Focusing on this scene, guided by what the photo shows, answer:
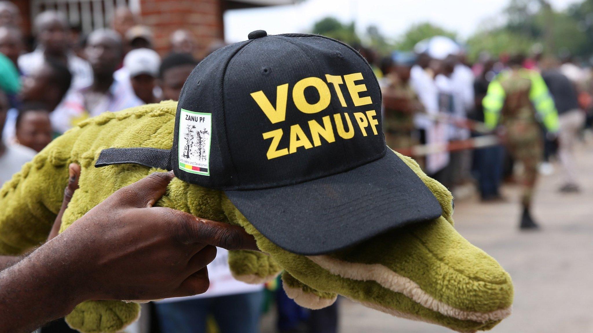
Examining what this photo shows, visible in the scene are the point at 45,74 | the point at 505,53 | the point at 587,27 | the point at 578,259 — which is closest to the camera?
the point at 45,74

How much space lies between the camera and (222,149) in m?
1.16

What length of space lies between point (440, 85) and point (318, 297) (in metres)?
8.80

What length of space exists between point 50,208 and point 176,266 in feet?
1.81

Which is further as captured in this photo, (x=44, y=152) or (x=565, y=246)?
(x=565, y=246)

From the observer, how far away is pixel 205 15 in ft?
22.5

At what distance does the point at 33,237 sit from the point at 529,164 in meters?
7.16

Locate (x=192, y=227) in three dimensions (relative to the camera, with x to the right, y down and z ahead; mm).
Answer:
(-202, 119, 1197)

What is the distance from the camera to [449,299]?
104 cm

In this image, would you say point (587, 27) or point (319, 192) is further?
point (587, 27)

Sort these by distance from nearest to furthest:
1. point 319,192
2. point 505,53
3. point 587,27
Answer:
1. point 319,192
2. point 505,53
3. point 587,27

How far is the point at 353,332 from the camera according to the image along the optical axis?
498 cm

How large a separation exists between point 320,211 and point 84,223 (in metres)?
0.49

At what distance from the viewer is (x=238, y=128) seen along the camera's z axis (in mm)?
1153

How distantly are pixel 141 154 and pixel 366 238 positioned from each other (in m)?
0.57

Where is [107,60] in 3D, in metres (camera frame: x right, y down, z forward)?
(-1.44, -0.81, 4.70)

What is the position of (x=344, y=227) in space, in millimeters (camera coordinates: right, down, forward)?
(85, 108, 1080)

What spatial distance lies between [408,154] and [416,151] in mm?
1066

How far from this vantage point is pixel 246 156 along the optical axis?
45.1 inches

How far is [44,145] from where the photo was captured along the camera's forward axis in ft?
11.4

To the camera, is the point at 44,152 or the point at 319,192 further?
the point at 44,152

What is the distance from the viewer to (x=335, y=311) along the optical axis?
4258mm

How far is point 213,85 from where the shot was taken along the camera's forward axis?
1182mm
